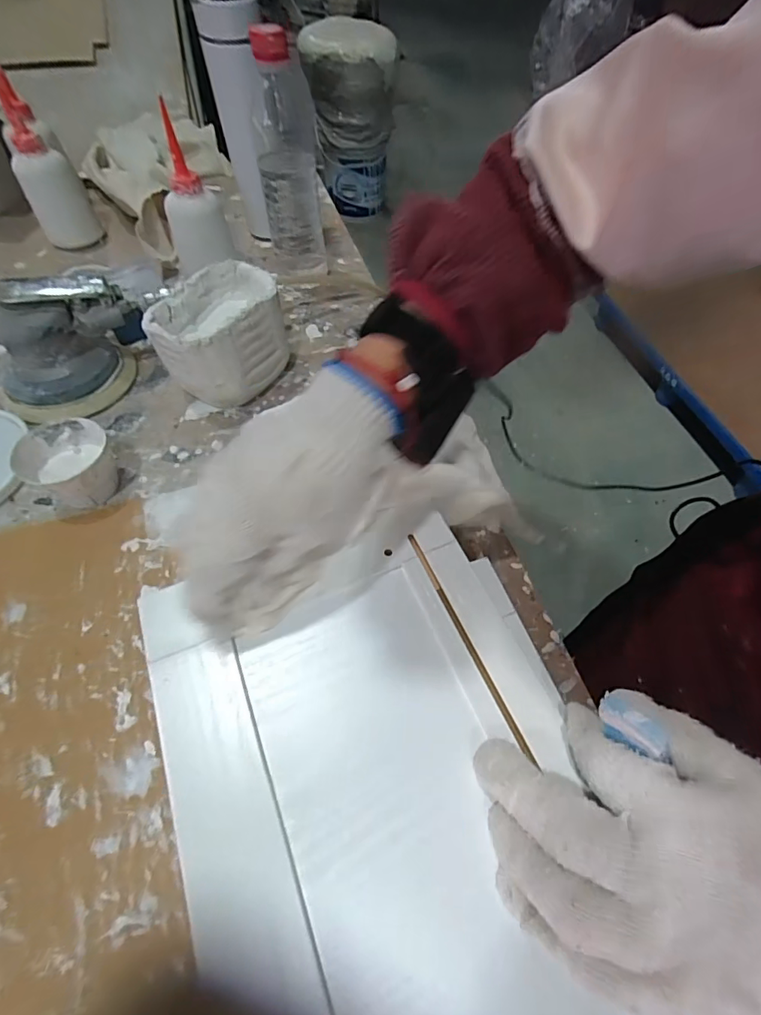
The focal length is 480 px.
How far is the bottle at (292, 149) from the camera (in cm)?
48.8
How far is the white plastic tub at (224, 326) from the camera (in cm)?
44.0
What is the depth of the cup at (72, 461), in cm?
37.4
